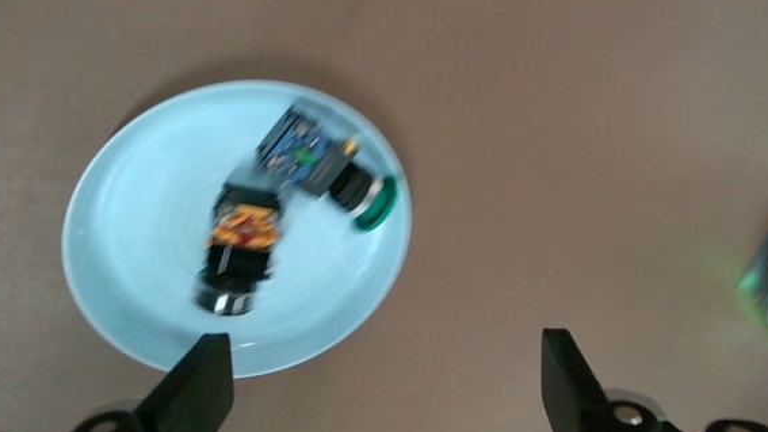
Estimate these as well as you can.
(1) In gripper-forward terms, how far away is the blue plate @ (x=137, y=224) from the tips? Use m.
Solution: 0.126 metres
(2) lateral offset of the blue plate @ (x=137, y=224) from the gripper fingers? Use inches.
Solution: left 5.8 inches
